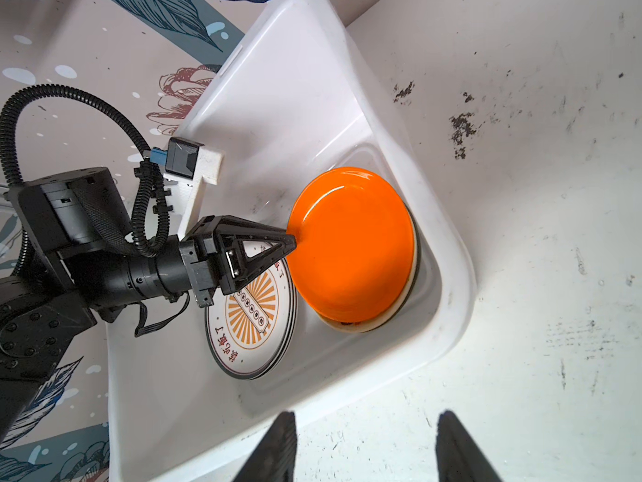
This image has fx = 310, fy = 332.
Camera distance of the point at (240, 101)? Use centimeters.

34.8

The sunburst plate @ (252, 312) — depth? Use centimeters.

44.6

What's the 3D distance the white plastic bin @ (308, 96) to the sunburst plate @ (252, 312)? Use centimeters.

27.0

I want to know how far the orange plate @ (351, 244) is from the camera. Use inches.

13.4

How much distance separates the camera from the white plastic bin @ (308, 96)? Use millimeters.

357

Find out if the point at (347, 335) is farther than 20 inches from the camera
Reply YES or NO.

NO

